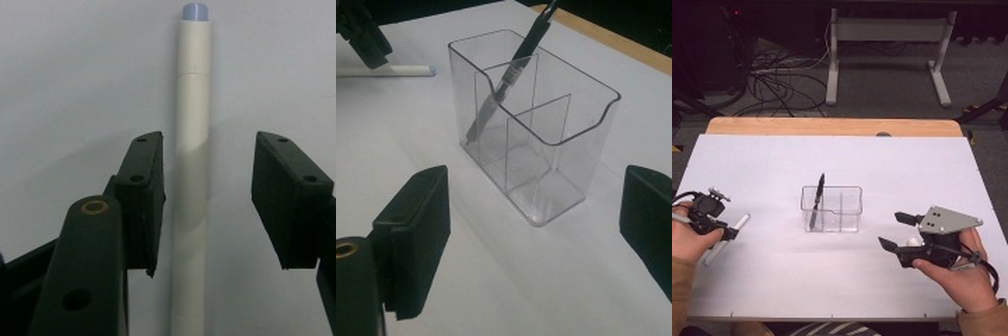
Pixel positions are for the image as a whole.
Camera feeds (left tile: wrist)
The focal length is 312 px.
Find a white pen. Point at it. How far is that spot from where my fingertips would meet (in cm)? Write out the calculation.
Where the fingertips would meet: pixel (215, 177), depth ≈ 11.2 cm
White pen: pixel (192, 177), depth ≈ 12.1 cm
Forward = object depth - fingertip depth = 12.1 - 11.2 = 0.9 cm
Right of the fingertips ≈ -0.8 cm
Down from the fingertips ≈ 0.0 cm
Distance = sqrt(forward^2 + right^2 + down^2) = sqrt(0.9^2 + (-0.8)^2 + 0.0^2) = 1.2 cm
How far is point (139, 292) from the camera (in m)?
0.13
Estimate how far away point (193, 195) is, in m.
0.12
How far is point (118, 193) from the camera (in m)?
0.08
